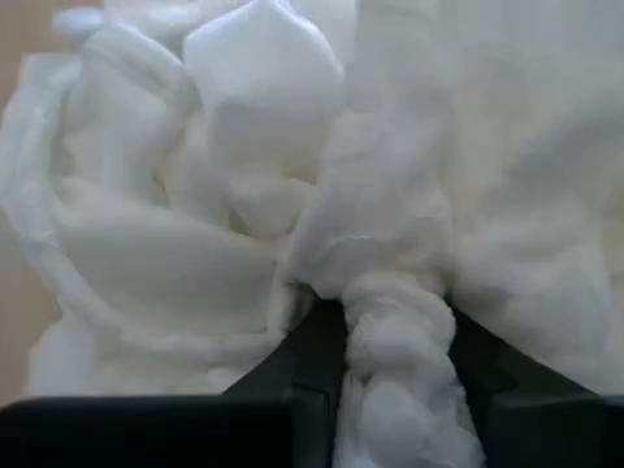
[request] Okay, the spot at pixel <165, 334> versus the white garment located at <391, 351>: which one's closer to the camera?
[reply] That would be the white garment located at <391, 351>.
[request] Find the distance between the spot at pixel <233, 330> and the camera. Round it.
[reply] The spot at pixel <233, 330> sits about 10 centimeters away.
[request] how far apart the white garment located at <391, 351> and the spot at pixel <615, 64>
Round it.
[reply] 10 centimeters or so.
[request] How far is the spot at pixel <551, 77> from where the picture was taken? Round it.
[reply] The camera is 10 centimeters from the spot at pixel <551, 77>.
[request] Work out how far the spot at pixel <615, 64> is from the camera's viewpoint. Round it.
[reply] Maybe 10 centimeters.
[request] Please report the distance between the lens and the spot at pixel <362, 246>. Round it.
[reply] The depth is 9 centimeters.
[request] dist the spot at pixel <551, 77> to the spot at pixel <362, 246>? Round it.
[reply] ~7 centimeters
